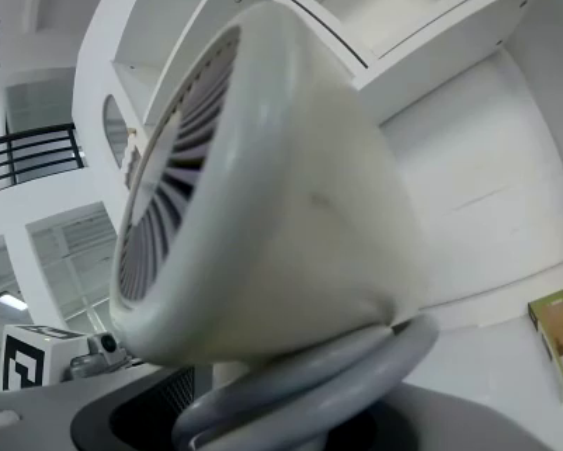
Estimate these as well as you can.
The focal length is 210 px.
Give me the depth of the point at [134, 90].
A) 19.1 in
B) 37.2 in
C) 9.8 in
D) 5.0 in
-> A
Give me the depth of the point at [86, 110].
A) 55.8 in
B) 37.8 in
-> A
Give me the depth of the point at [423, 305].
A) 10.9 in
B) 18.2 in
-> B
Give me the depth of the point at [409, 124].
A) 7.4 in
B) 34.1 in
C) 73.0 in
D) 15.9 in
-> D
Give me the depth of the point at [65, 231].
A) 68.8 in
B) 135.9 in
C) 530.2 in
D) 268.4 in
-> A
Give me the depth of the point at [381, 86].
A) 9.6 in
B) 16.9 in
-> A
